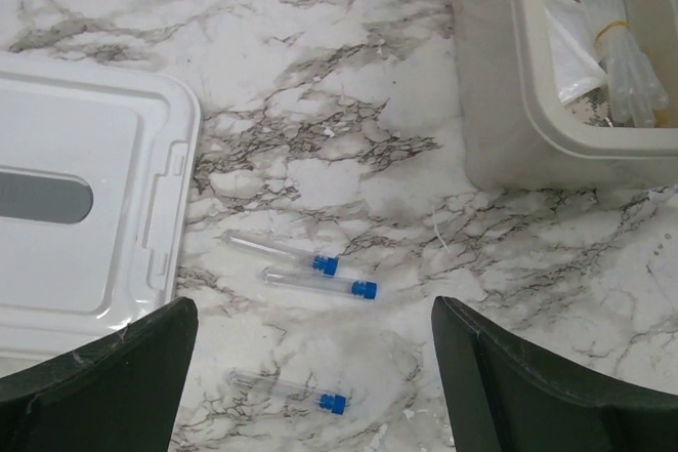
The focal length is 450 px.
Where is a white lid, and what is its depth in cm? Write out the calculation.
Position in the image: (39, 263)
Edge pixels: (26, 356), (51, 61)
Size in the image = sqrt((51 - 26)**2 + (356 - 61)**2) = 296 px
True size ~ 21.2 cm
Distance from the camera = focal length * true size / size in the image = 450 * 21.2 / 296 = 32.2 cm
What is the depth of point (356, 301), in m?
0.33
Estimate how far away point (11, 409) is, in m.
0.06
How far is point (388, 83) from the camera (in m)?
0.37
